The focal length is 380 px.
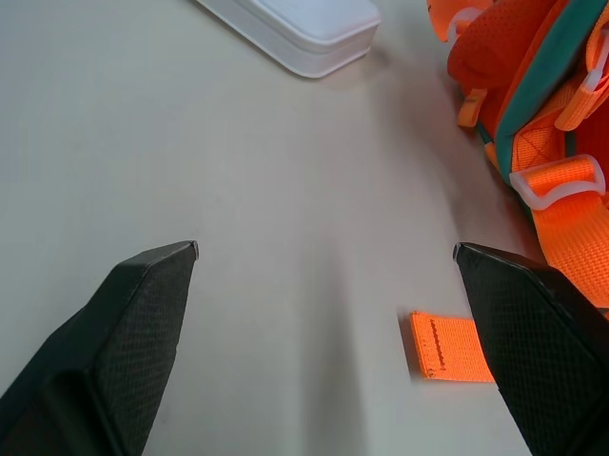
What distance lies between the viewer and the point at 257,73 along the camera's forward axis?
21.7 cm

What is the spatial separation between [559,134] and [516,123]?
2.1 cm

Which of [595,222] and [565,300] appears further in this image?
[595,222]

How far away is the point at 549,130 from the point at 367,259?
111mm

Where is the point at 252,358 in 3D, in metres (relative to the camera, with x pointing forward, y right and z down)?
(0.131, -0.016, 0.046)

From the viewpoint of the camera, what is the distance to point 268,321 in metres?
0.141

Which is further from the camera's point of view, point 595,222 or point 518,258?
point 595,222

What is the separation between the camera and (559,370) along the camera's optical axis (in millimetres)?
62

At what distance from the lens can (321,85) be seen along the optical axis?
22.9 centimetres

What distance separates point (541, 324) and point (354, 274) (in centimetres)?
9.9

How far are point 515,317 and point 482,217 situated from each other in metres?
0.152

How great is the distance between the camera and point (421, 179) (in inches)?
8.35

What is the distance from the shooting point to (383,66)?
0.857ft

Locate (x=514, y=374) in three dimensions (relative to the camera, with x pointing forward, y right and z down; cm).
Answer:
(7.4, 4.3, 2.9)

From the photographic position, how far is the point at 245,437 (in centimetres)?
11.5

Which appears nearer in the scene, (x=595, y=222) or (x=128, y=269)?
(x=128, y=269)

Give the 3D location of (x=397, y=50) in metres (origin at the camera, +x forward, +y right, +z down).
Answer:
(0.276, 0.072, -0.131)

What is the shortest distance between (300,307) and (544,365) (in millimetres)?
94

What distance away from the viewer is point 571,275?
16.2 centimetres

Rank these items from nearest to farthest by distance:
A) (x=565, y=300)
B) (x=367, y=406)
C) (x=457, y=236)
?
(x=565, y=300) → (x=367, y=406) → (x=457, y=236)

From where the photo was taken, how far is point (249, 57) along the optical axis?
22.2cm

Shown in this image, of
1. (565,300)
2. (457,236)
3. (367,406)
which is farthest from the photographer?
(457,236)

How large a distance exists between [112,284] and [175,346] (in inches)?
1.06
